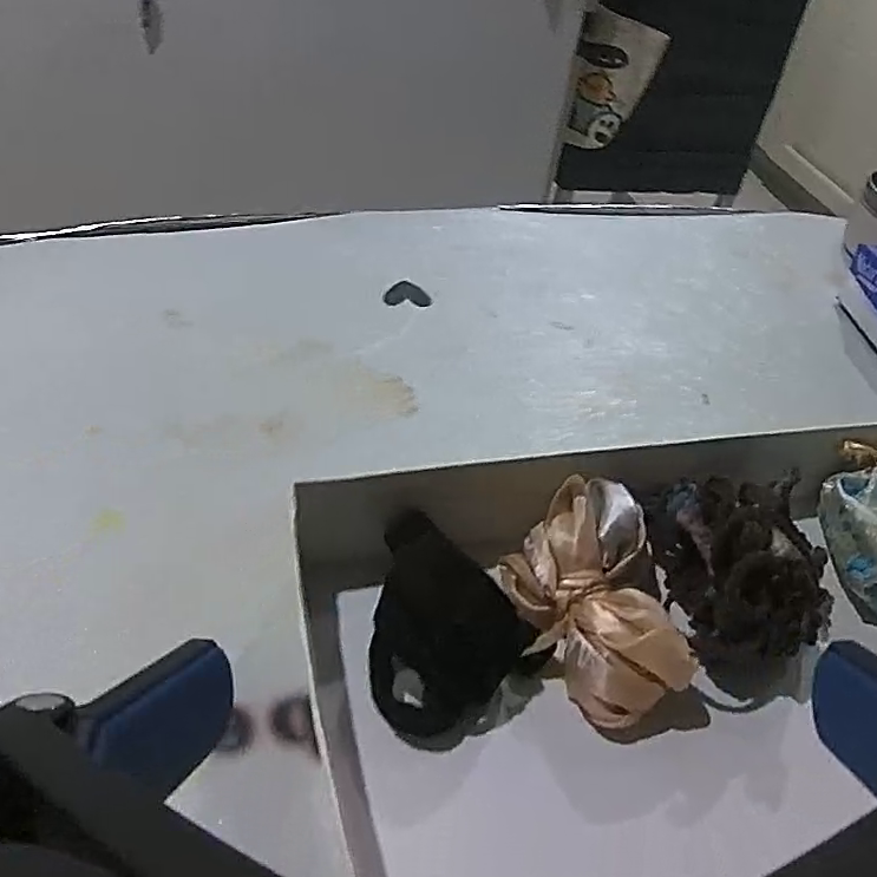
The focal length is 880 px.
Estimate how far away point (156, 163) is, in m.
1.068
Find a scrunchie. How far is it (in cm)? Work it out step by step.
Position in the image: (613, 634)
Opposite edges: (550, 508), (652, 708)
Size in pixels = √((652 − 550)² + (708 − 508)²) = 225 px
True size ≈ 9.0 cm
Depth = focal length × true size / size in pixels = 880 × 9.0 / 225 = 35.2 cm
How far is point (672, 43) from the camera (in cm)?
124.4
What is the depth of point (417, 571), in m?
0.316
